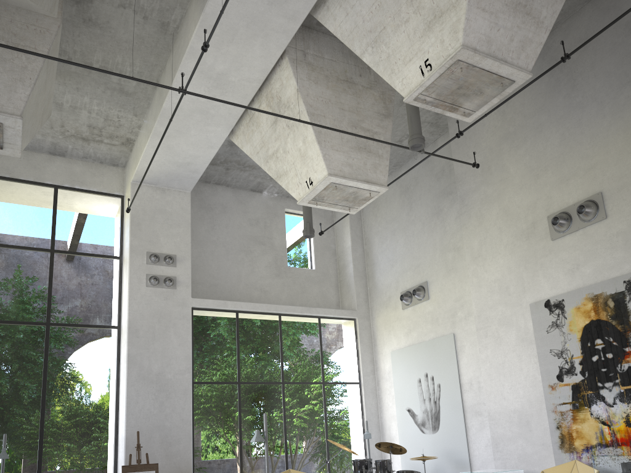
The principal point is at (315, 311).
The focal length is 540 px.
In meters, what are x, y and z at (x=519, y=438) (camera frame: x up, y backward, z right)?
(-2.29, -9.74, 3.68)

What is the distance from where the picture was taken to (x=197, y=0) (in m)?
8.18

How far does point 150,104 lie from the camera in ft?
36.0

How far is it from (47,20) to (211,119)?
3503 millimetres

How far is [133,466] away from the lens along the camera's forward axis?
10.6 meters

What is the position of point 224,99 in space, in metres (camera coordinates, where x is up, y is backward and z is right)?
(3.86, -9.83, -1.65)

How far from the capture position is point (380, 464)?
11012mm

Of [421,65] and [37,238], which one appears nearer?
[421,65]

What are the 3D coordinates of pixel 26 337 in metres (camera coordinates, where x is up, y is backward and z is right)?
(-1.14, -24.16, -12.92)

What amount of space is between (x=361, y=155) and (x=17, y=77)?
5.10 m

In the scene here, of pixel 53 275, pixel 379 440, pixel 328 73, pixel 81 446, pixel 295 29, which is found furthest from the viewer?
pixel 53 275

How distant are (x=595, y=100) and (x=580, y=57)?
0.90 metres

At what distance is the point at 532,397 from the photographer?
31.4ft

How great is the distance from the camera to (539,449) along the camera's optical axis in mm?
9365

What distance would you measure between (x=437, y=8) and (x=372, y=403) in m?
9.90

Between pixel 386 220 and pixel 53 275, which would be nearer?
pixel 386 220

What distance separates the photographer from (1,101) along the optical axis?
265 inches

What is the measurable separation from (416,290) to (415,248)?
1151mm

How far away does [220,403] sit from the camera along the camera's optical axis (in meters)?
27.6

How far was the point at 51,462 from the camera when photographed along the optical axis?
72.1 ft

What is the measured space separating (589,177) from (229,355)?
2438cm

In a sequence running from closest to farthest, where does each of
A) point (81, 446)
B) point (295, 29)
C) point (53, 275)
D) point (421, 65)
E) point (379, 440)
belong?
1. point (421, 65)
2. point (295, 29)
3. point (379, 440)
4. point (81, 446)
5. point (53, 275)
